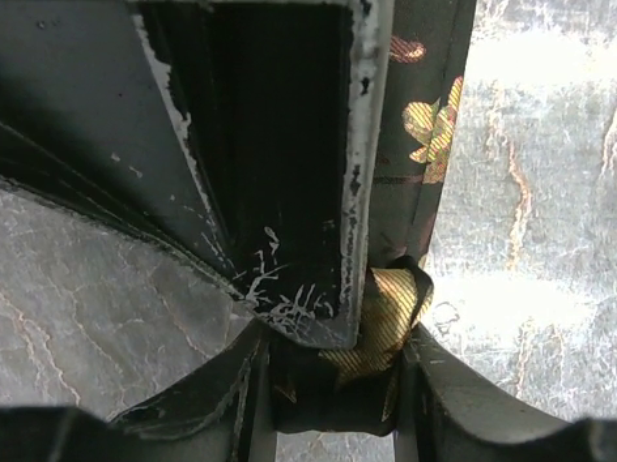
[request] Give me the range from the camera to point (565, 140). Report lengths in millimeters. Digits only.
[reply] 143
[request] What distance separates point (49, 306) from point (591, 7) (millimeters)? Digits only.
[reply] 177
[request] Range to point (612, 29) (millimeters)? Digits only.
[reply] 137
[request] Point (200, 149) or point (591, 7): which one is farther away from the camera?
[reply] point (591, 7)
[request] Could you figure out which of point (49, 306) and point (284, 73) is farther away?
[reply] point (49, 306)
